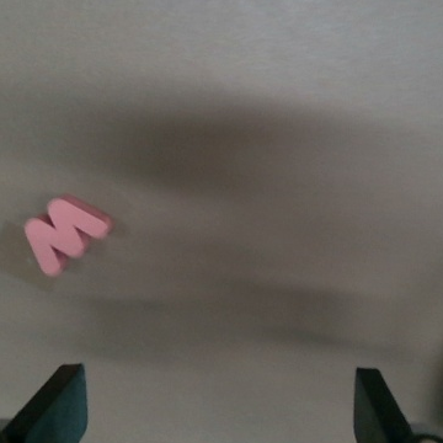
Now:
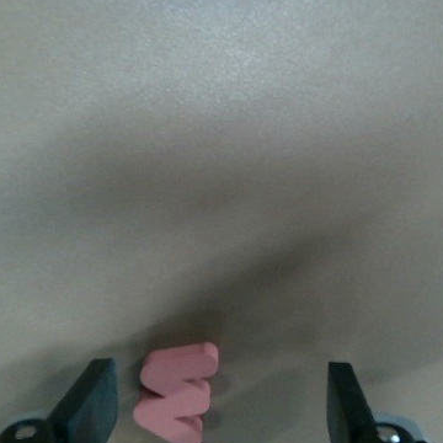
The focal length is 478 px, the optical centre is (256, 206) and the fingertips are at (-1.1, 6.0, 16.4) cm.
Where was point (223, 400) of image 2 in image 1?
[89, 258]
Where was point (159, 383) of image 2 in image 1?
[57, 217]
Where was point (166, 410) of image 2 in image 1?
[49, 237]
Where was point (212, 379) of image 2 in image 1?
[93, 239]
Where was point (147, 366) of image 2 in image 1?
[55, 200]
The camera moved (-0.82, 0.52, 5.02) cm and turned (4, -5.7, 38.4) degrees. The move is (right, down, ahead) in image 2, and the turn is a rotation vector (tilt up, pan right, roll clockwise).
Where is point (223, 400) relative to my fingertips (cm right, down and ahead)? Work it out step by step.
Same point in image 1: (89, 258)
Lens distortion: small
Corrected for the turn = (89, 258) rotated by (-4, 5.7, -38.4) degrees = (213, 365)
Shift in y = 365 - 400 = -35 px
Pixels from centre = 365 - 206 = 159 px
Depth = (focal length * move down - pixels from centre * move ahead) / shift = (478 * 0.52 - 159 * 5.02) / (-35) = (248.56 - 798.18) / (-35) = -549.62 / (-35) = 15.7 cm
Right of the camera = (x - centre x) * depth / focal length = (223 - 256) * 15.7 / 478 = -1.1 cm
Down from the camera = (y - centre y) * depth / focal length = (400 - 206) * 15.7 / 478 = 6.4 cm
Offset = (right, down, depth) - fingertips = (-1.1, 6.4, 15.7) - (-1.1, 6.0, 16.4) = (0.0, 0.4, -0.7) cm
Would closing now pinch that exact spot? yes
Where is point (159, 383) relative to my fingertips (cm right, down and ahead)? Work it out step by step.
Same point in image 1: (57, 217)
Lens distortion: small
Corrected for the turn = (57, 217) rotated by (-4, 5.7, -38.4) degrees = (164, 351)
Shift in y = 351 - 383 = -32 px
Pixels from centre = 351 - 206 = 145 px
Depth = (focal length * move down - pixels from centre * move ahead) / shift = (478 * 0.52 - 145 * 5.02) / (-32) = (248.56 - 727.9) / (-32) = -479.34 / (-32) = 15.0 cm
Right of the camera = (x - centre x) * depth / focal length = (159 - 256) * 15.0 / 478 = -3.0 cm
Down from the camera = (y - centre y) * depth / focal length = (383 - 206) * 15.0 / 478 = 5.6 cm
Offset = (right, down, depth) - fingertips = (-3.0, 5.6, 15.0) - (-1.1, 6.0, 16.4) = (-1.9, -0.4, -1.4) cm
Would closing now pinch that exact spot? yes
